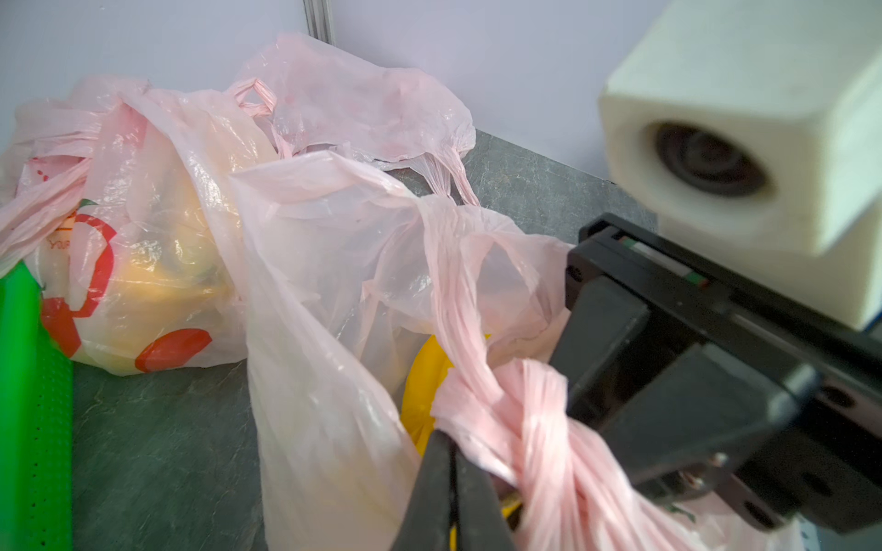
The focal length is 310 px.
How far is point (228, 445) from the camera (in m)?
0.249
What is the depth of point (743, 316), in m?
0.081
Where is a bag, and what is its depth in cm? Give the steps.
Pixel: (121, 211)
Opposite edges: (135, 372), (140, 82)
Apparent span = √((140 - 135)² + (372 - 82)²) = 290 px
Actual span ≈ 22.1 cm
Distance = focal length × actual span / apparent span = 310 × 22.1 / 290 = 23.6 cm
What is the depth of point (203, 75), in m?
0.486
